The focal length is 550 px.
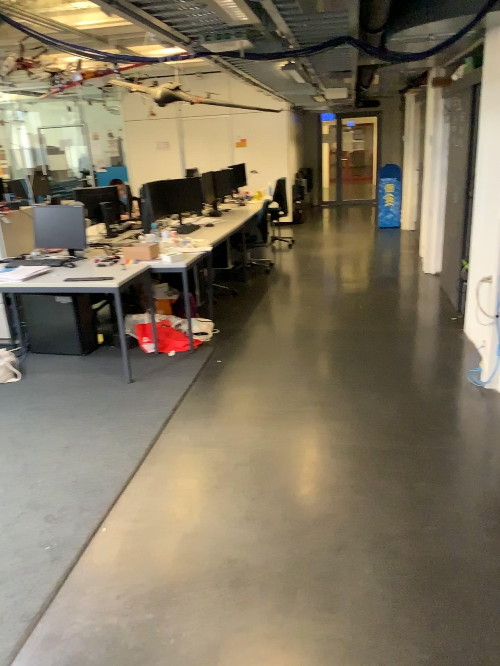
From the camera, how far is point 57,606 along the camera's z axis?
2.01 metres

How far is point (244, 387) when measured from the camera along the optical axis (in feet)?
12.2

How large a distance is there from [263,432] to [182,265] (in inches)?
66.9

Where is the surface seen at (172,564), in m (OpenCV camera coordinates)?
(-0.30, 0.94, 2.18)

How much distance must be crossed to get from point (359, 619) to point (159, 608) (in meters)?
0.70

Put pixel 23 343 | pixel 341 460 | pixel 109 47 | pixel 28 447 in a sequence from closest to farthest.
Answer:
pixel 341 460 < pixel 28 447 < pixel 109 47 < pixel 23 343

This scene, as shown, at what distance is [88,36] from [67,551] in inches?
135

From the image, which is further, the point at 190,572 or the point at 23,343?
the point at 23,343

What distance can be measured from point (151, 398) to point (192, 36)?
222cm

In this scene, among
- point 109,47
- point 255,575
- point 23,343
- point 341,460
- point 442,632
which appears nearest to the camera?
point 442,632

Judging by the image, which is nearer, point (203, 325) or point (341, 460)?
point (341, 460)

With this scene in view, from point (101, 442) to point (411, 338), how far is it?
256 centimetres

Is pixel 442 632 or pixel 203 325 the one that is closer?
pixel 442 632

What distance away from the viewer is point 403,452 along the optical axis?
9.32 ft

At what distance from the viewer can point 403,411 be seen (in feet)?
10.7

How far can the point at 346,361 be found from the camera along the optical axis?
403 cm

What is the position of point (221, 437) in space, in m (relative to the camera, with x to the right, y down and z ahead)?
(-0.15, 0.63, 3.11)

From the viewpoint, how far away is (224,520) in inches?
95.3

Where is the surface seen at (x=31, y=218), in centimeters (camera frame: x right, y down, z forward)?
(-177, -87, 450)

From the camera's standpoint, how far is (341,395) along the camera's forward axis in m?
3.51

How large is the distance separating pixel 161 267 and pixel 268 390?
1.30 m

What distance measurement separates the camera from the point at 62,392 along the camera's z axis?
3.78 m

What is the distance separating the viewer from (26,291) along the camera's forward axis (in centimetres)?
394
